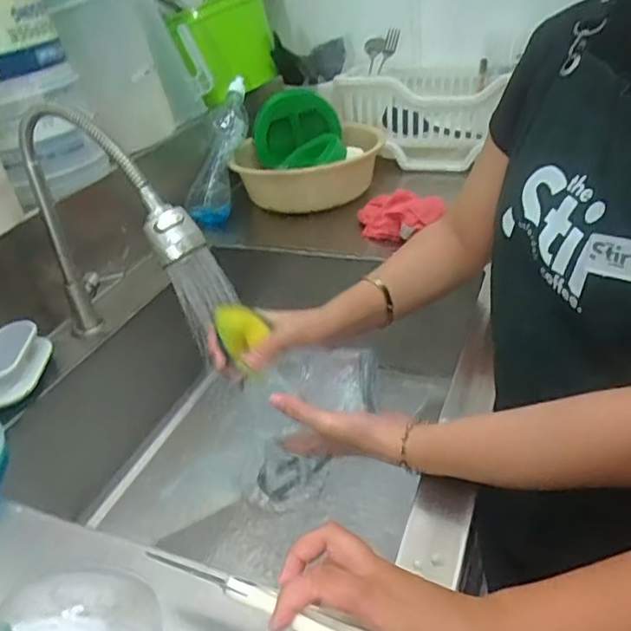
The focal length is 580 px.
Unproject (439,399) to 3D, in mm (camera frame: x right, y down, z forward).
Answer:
(185, 125, 874)

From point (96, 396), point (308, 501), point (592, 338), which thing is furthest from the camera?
point (96, 396)

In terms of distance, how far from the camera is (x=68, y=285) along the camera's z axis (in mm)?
726

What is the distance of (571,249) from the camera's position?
1.466ft

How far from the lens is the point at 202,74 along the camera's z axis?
0.94 m

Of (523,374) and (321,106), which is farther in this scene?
(321,106)

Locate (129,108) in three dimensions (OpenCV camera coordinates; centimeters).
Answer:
(-27.0, -30.0, 84.9)

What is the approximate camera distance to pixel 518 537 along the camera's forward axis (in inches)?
25.93

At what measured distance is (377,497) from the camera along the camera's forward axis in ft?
2.44

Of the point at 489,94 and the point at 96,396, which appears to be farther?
the point at 489,94

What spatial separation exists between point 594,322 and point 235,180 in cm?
70.4

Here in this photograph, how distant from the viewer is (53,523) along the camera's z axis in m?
0.51

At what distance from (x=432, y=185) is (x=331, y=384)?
69.0 centimetres

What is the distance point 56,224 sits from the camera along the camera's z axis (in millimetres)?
684

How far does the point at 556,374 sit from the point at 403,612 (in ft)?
0.81

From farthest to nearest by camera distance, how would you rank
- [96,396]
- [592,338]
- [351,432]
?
[96,396] → [351,432] → [592,338]

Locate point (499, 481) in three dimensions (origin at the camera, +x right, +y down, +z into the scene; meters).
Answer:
(0.139, 0.125, 0.441)

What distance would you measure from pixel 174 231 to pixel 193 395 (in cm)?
43.3

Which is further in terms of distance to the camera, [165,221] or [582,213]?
[165,221]

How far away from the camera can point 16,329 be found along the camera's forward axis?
0.68 metres

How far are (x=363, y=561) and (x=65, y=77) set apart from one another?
2.257 ft

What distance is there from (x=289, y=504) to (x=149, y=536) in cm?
19.0

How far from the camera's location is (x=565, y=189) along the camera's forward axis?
1.535ft
